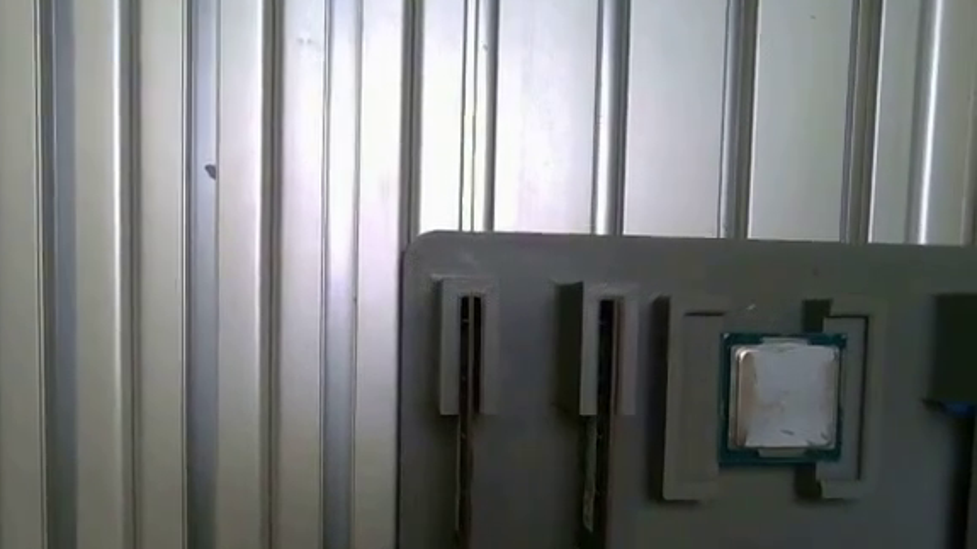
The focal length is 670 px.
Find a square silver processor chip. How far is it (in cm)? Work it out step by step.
Pixel: (785, 378)
Endpoints: (784, 339), (784, 454)
Size in the image = 454 - 339 = 115 px
Actual size ≈ 3.3 cm
Distance from the camera = focal length * actual size / size in the image = 670 * 3.3 / 115 = 19.2 cm
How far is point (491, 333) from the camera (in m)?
0.17
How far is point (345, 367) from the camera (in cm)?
19.6
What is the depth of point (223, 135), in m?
0.19
